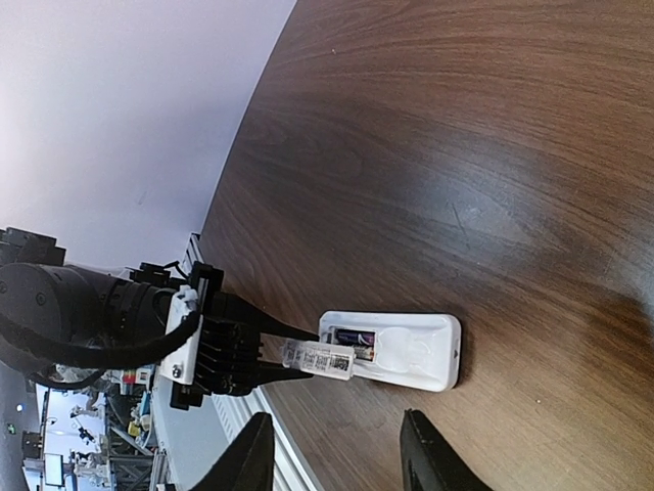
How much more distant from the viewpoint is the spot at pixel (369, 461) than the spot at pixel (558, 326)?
Around 0.079 metres, I think.

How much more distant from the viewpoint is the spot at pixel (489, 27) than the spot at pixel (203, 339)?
Around 0.078 metres, I think.

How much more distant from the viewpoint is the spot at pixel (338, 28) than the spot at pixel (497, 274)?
Around 0.230 metres, I think.

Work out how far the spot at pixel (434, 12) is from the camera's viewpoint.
Its depth is about 0.277 metres.

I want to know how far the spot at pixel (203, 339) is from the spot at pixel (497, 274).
Estimated: 0.167 metres.

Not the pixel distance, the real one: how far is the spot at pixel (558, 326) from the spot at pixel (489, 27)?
Around 0.231 metres, point to point.

